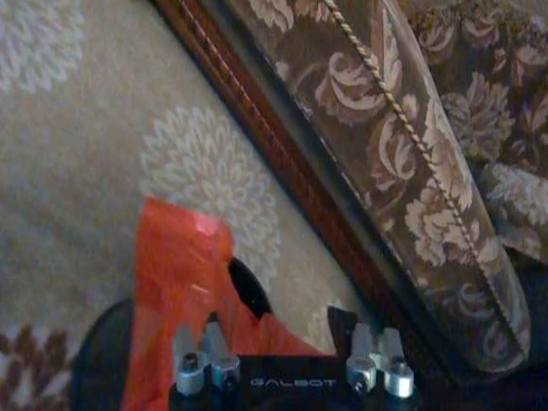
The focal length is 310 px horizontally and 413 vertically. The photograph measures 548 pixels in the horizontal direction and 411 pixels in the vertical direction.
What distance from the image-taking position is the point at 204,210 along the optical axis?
776 millimetres

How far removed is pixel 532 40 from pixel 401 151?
874 mm

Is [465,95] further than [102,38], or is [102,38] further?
[465,95]

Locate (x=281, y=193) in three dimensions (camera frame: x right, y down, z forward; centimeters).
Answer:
(2.3, -3.0, 102.4)

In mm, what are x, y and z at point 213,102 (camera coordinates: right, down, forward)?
(-179, -228, 918)

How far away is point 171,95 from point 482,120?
1.158 meters

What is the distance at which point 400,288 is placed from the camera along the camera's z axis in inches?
40.37

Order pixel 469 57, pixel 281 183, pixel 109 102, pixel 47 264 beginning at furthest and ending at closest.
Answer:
pixel 469 57 → pixel 281 183 → pixel 109 102 → pixel 47 264

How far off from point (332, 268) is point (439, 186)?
0.460m

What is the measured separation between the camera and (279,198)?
1008 mm

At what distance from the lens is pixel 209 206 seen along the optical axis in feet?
2.598

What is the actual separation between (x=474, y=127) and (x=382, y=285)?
0.639 metres

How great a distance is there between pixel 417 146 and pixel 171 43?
66.7cm

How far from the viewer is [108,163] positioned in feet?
2.096

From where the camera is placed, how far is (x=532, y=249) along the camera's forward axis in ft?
3.423

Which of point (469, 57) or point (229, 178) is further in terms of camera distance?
point (469, 57)

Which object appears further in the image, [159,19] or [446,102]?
[446,102]

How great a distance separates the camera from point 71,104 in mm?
618

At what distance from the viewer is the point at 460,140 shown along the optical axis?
1.261 meters

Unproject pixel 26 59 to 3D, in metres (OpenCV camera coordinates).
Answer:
(-0.466, -0.205, 0.579)

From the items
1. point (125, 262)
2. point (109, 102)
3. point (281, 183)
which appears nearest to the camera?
point (125, 262)

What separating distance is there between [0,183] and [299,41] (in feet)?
1.851

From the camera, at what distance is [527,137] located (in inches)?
49.80
